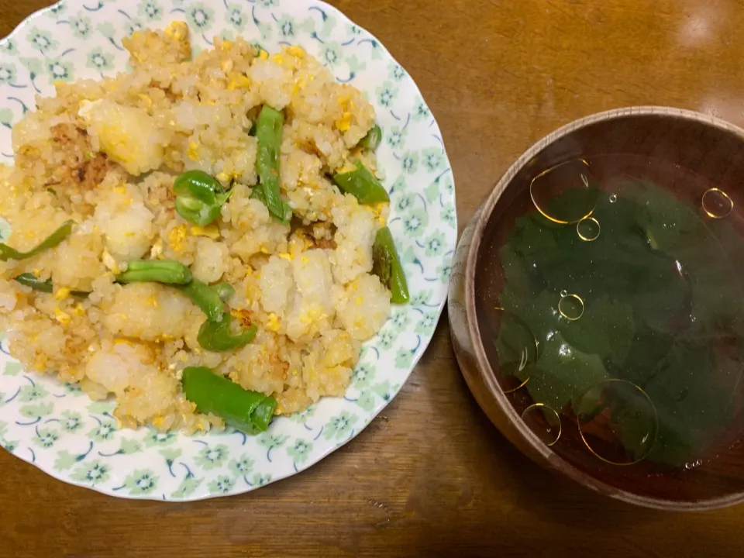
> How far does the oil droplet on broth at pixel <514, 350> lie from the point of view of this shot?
about 10.2 in
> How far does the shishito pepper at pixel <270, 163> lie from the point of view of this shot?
about 12.0 in
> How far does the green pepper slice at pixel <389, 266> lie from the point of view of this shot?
about 12.3 in
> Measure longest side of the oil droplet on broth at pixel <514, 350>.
about 1.1 in
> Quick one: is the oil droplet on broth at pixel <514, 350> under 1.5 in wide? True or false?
true
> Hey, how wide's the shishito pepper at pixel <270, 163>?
about 0.4 in
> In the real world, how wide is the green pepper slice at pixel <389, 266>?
about 0.5 in
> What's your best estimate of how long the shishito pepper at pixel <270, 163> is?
about 2.0 in
